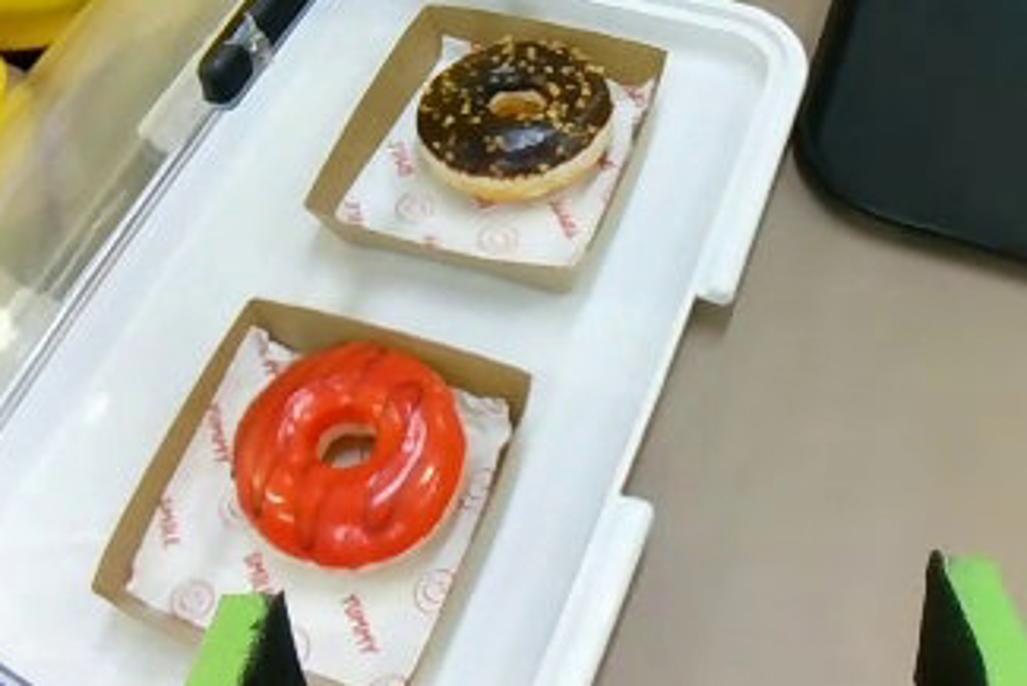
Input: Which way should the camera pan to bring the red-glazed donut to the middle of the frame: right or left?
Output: left
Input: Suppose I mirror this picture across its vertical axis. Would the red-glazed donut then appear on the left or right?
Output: right
